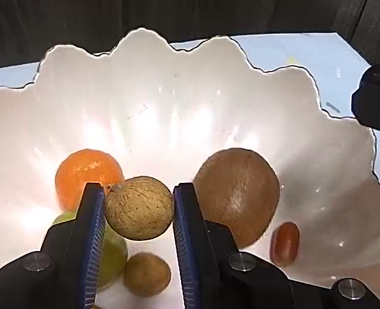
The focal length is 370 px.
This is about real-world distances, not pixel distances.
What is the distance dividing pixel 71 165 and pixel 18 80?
0.460ft

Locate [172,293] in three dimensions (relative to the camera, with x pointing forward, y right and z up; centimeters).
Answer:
(21.4, -0.9, -8.6)

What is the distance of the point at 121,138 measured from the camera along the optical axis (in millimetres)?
262

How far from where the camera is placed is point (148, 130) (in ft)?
0.880

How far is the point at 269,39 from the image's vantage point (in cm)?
38.0

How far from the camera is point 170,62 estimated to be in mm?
262

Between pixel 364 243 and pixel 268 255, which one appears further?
pixel 268 255

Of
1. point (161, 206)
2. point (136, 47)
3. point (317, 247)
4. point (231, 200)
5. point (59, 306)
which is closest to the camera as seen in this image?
point (59, 306)

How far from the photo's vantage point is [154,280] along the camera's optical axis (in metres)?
0.195

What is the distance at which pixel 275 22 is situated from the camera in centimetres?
47.0

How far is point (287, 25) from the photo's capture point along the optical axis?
462mm

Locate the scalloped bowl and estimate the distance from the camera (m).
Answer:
[1,113], 0.206 m

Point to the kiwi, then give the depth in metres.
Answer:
(239, 195), 0.205 metres

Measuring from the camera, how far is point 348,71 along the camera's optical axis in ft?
1.179

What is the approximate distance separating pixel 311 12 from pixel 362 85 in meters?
0.334

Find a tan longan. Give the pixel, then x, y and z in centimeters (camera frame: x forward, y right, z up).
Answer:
(138,215), at (10.8, -1.5, -1.9)

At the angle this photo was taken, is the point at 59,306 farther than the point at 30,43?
No

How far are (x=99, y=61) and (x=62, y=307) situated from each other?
20.6 cm

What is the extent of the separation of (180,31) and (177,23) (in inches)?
0.60

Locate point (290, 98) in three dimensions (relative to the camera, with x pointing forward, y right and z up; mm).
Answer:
(257, 74, 38)
